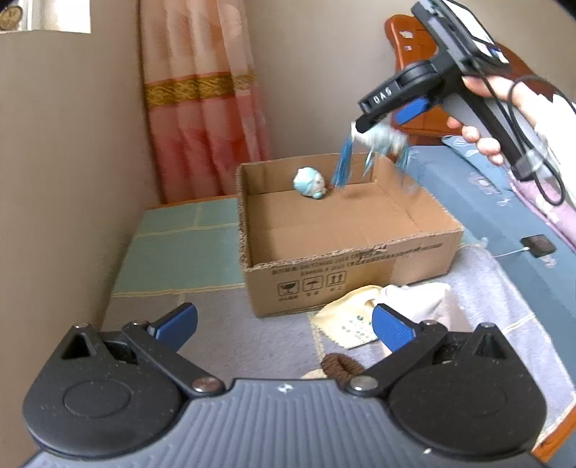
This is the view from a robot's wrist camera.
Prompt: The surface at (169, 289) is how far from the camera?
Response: 0.308 metres

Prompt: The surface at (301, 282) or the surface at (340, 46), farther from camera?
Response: The surface at (340, 46)

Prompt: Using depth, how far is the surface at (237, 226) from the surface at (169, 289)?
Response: 0.145 metres

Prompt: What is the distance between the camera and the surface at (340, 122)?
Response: 1.096 metres

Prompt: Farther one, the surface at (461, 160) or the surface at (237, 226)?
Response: The surface at (461, 160)

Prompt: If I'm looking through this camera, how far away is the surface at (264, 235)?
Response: 0.360 metres

